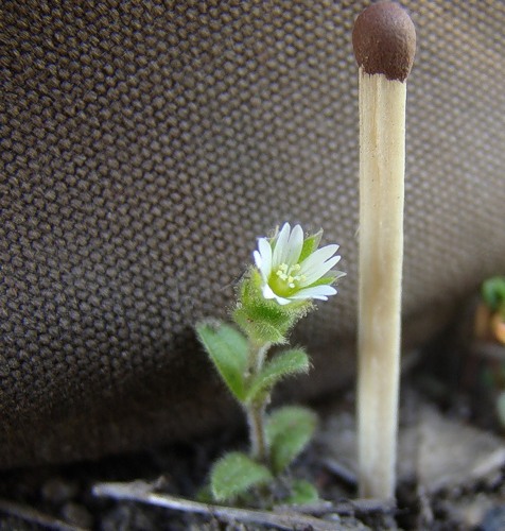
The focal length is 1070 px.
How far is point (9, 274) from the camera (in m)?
0.051
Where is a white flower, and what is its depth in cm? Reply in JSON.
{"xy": [296, 267], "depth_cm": 5.0}
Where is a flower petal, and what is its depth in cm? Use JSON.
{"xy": [315, 292], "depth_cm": 4.9}
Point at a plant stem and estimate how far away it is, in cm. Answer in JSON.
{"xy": [258, 407], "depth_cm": 5.3}
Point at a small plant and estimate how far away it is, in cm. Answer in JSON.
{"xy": [260, 372], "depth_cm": 5.2}
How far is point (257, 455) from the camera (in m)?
0.056
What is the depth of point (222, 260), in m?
0.055
